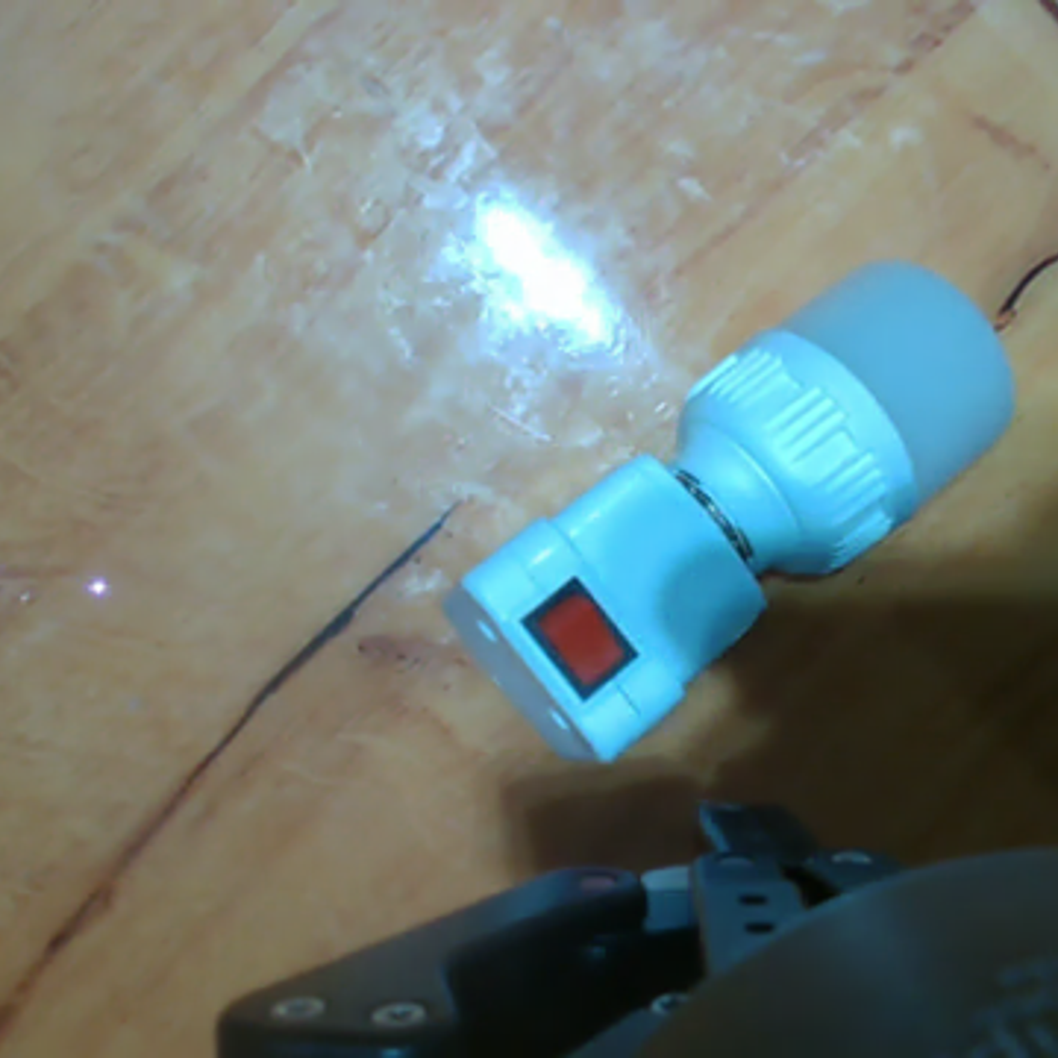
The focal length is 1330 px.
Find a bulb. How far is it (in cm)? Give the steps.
Position in the image: (847, 412)
Edges: (679, 426), (800, 574)
Apparent size = sqrt((800 - 679)**2 + (574 - 426)**2) = 191 px
Physical size ~ 3.8 cm
Distance = focal length * physical size / apparent size = 1330 * 3.8 / 191 = 26.5 cm
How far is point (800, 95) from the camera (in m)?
0.302
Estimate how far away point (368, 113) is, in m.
0.308
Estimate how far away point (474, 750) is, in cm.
31.8
